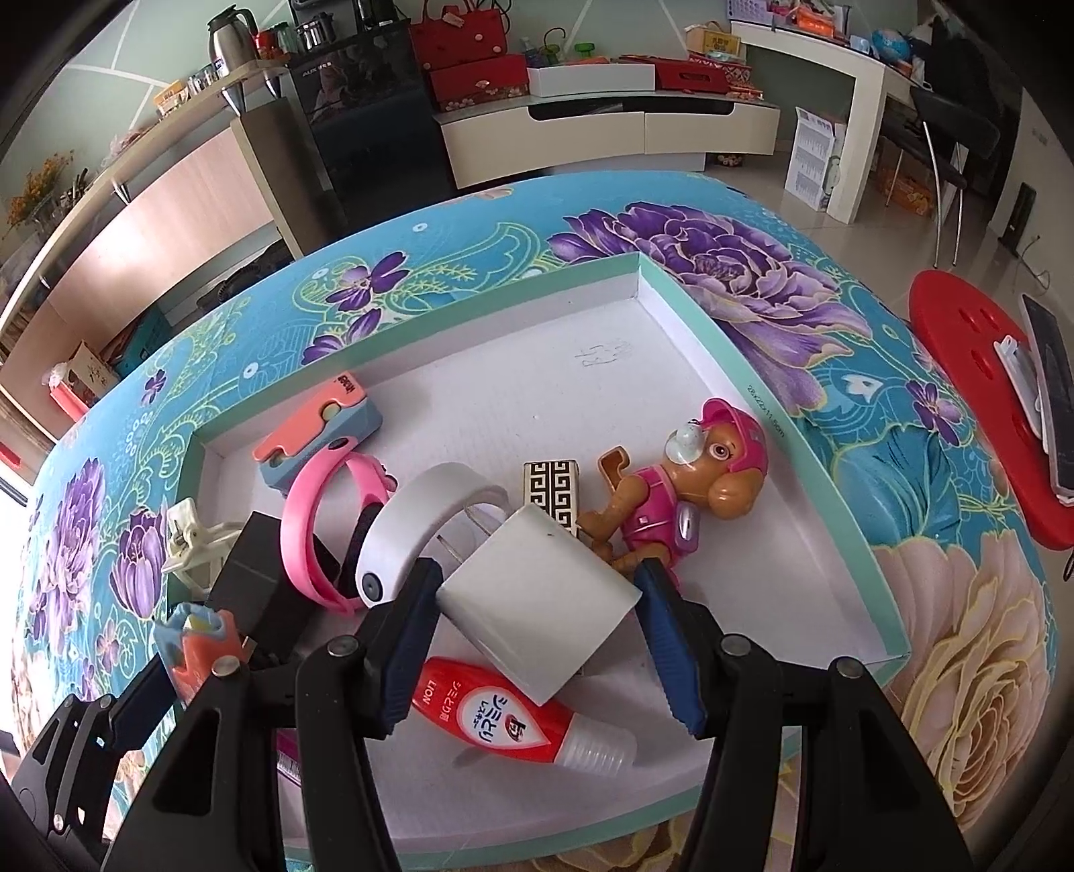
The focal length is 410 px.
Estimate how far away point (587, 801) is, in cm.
10.6
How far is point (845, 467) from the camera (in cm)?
15.0
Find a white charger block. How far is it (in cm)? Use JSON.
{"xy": [538, 604], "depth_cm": 10.5}
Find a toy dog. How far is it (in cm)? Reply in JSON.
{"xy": [692, 483], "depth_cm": 13.0}
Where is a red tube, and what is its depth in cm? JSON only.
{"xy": [497, 712], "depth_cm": 11.0}
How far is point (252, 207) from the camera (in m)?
0.900
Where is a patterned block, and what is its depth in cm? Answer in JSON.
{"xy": [554, 490], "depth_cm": 15.0}
